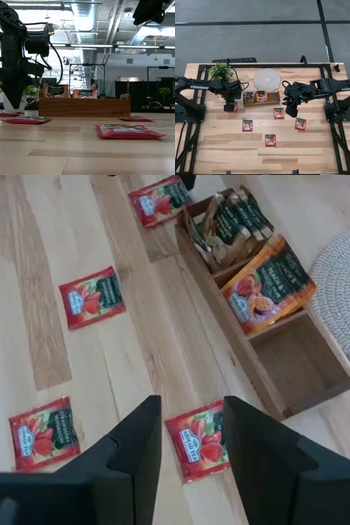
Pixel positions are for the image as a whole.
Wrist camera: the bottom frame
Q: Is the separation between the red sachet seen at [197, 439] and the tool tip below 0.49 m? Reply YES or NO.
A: YES
